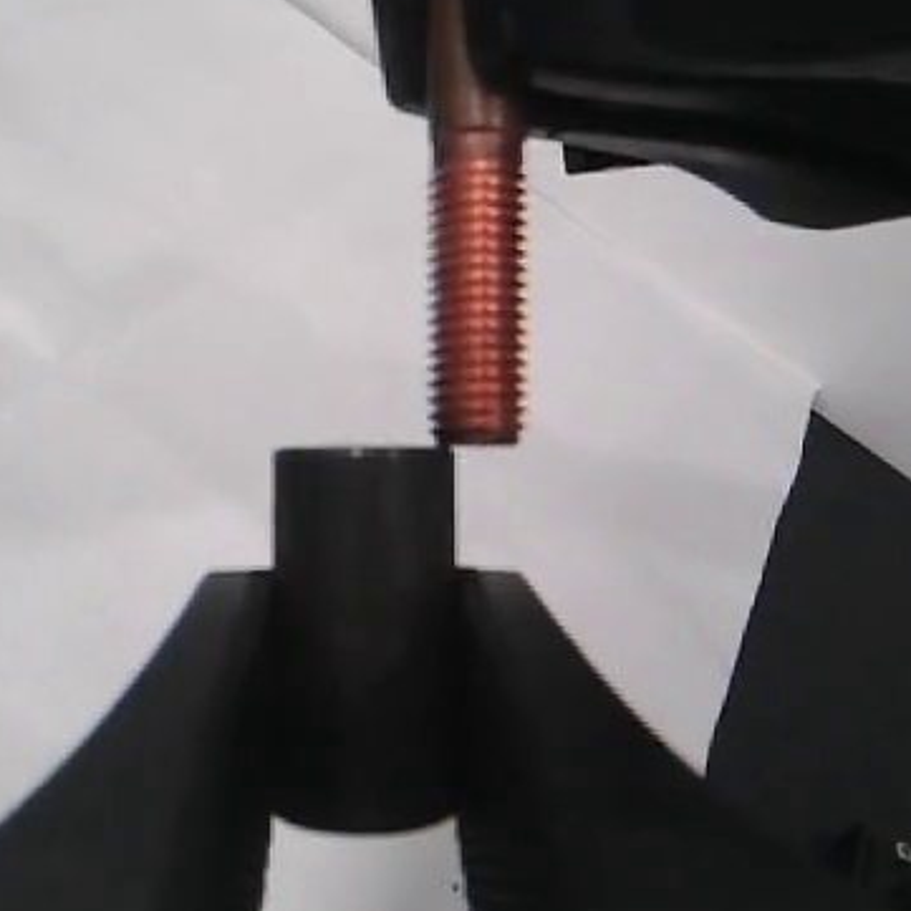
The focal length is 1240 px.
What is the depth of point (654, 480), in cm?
57.9
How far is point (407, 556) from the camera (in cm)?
11.0
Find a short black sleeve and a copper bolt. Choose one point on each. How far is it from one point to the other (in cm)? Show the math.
Short black sleeve: at (359, 649), depth ≈ 10.8 cm
Copper bolt: at (478, 283), depth ≈ 10.1 cm
Gap in the image plane ≈ 3.3 cm
Depth gap = 10.8 − 10.1 = 0.7 cm
Total distance = √(gap in the image plane² + depth gap²) = √(3.3² + 0.7²) = 3.4 cm
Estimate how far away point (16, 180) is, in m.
0.532
